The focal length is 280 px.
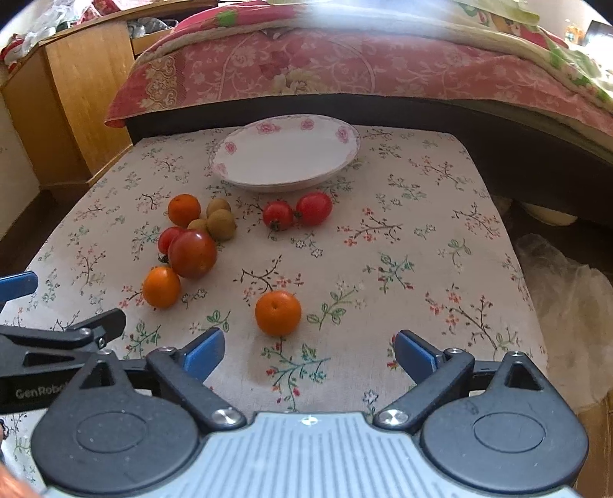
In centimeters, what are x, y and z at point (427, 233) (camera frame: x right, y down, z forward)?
(11.2, -3.0, 25.1)

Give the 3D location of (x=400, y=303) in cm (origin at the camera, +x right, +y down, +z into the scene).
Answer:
(7.0, 2.8, 20.8)

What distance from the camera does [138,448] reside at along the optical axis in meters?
0.040

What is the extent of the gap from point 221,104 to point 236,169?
0.610 ft

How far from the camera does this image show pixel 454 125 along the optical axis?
0.363 m

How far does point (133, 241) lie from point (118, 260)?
3.0cm

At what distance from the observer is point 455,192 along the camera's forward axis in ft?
0.934

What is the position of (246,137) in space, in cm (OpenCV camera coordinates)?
(-8.4, -17.8, 36.2)

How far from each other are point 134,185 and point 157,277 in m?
0.240

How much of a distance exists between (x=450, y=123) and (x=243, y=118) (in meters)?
0.335

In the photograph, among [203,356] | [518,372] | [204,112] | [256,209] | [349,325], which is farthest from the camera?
[204,112]

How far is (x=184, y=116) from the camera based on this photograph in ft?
1.423

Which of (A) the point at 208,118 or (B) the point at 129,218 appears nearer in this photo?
(B) the point at 129,218

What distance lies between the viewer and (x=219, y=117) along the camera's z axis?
431 mm

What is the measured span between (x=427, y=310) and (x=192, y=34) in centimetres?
52.8

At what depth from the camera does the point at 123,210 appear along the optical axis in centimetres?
31.8

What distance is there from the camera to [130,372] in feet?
0.240

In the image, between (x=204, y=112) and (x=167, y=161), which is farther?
(x=204, y=112)

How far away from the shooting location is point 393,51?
31.2 centimetres

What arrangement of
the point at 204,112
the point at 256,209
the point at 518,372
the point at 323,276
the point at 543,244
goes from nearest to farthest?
1. the point at 518,372
2. the point at 323,276
3. the point at 256,209
4. the point at 204,112
5. the point at 543,244

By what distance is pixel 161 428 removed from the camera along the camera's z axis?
0.047 meters

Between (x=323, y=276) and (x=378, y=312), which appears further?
(x=323, y=276)

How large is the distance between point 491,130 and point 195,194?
449 mm
